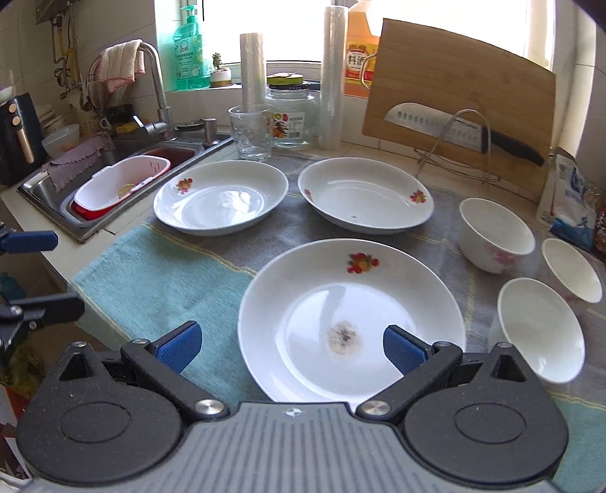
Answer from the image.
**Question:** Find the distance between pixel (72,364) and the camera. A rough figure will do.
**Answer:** Its depth is about 6 cm.

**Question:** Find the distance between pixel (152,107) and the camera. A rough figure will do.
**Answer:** Its depth is about 74 cm.

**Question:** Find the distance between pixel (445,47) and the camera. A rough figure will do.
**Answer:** Its depth is about 34 cm.

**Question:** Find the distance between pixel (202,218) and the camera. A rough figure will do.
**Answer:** Its depth is about 34 cm.

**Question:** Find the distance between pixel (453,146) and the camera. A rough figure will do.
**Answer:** Its depth is about 39 cm.

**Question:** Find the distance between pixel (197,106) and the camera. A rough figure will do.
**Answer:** Its depth is about 68 cm.

